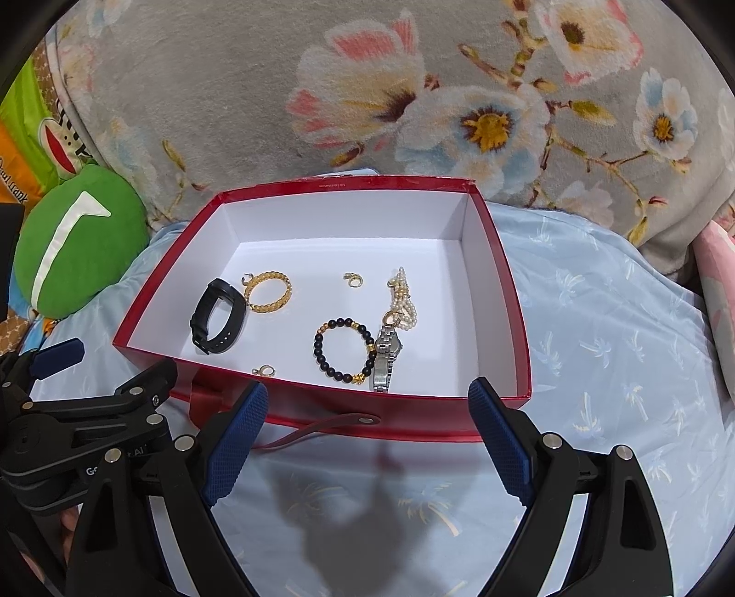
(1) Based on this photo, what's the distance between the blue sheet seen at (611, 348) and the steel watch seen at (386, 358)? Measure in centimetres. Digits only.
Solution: 27.9
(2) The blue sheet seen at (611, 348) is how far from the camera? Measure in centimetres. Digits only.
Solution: 25.0
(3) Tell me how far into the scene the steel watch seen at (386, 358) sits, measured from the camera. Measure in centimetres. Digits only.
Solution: 23.9
